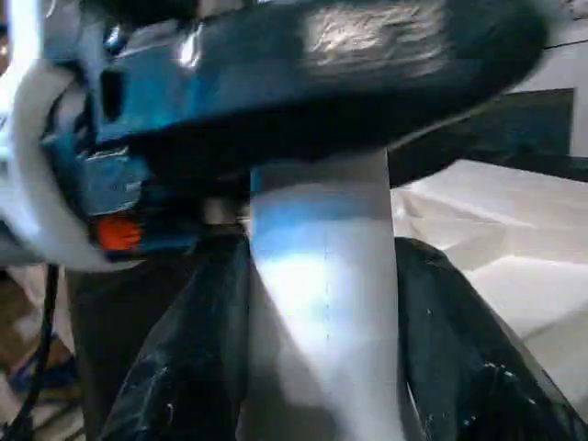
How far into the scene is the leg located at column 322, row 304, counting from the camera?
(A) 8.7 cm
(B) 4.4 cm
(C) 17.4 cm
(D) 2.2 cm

A

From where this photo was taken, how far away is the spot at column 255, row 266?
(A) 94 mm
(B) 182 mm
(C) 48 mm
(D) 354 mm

A

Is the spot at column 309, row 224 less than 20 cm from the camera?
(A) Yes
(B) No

A

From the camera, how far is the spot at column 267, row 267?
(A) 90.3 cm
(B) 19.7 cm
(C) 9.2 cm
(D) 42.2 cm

C

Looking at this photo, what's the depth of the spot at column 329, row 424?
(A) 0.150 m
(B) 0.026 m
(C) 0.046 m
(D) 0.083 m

D

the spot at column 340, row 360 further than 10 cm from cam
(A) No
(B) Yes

A

